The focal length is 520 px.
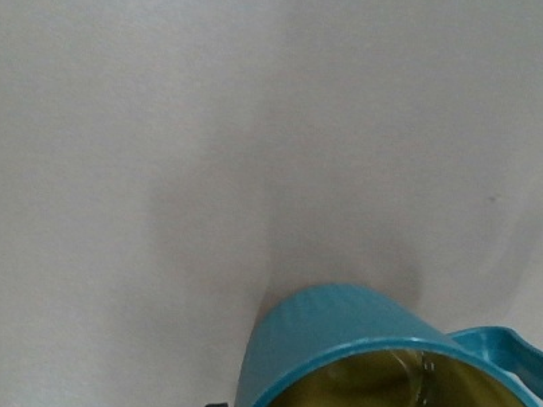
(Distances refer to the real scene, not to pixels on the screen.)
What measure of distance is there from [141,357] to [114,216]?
5.9 cm

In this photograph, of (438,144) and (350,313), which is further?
(438,144)

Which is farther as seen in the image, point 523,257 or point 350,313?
point 523,257

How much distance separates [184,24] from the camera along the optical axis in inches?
7.53

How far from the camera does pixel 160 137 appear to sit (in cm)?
19.6

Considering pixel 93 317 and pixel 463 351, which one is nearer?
pixel 463 351

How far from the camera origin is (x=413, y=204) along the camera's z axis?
0.208m

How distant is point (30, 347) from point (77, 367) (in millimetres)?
20

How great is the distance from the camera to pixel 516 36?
8.01 inches

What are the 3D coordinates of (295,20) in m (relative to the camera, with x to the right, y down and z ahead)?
(0.008, -0.066, 0.195)

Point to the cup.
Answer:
[359,355]

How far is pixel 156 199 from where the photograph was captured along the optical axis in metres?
0.199

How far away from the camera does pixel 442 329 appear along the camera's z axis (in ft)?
0.709

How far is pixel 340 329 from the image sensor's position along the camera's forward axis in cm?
13.6

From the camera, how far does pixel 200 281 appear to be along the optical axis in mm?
205

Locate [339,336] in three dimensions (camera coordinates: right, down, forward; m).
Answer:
(0.017, 0.033, 0.127)

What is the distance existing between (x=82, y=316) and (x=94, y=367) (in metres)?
0.023

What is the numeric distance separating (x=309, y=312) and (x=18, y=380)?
0.415ft
